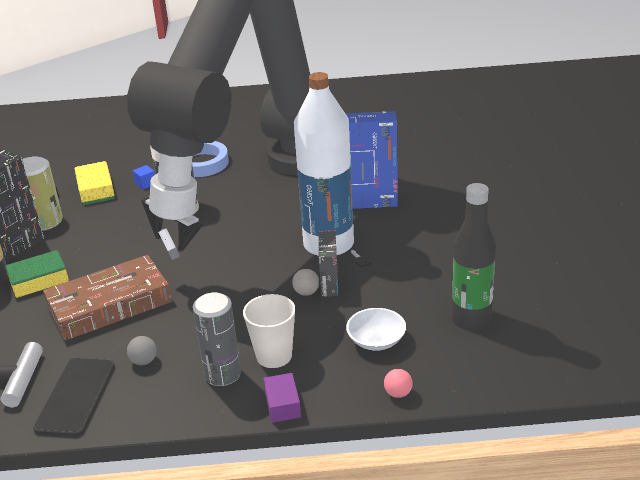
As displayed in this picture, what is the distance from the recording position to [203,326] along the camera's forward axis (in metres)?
1.259

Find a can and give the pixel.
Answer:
(217, 338)

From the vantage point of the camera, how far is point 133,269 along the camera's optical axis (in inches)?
59.37

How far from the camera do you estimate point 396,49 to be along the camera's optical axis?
3.981 m

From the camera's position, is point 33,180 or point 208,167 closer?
point 33,180

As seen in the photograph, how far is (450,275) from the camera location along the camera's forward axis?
1.508 m

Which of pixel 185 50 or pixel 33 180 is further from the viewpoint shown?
pixel 33 180

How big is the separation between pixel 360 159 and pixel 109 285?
1.591 feet

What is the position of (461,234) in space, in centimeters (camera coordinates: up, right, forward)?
(0.8, 20.2, 132.2)

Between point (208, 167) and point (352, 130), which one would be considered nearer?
point (352, 130)

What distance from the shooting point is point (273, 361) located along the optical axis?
1.339 metres

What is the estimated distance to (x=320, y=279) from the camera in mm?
1460

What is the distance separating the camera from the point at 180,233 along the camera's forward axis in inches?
57.20

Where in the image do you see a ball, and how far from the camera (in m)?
(305, 282), 1.458 m

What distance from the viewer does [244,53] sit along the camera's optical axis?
13.247ft

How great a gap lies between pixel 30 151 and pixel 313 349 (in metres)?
0.894

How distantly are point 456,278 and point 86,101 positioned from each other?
1131mm

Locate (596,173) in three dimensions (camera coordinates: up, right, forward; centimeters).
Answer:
(12.5, 52.0, 174.4)

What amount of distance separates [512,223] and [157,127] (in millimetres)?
651
